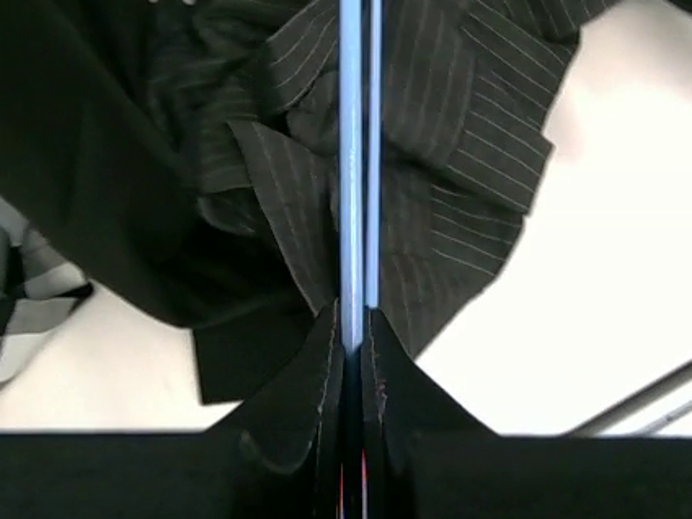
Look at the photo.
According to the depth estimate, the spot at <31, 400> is 437 mm from the camera.
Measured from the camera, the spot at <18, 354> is 412 mm away.
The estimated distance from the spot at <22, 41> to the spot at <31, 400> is 289 mm.
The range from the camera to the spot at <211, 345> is 437 mm.
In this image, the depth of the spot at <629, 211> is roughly 457 mm.
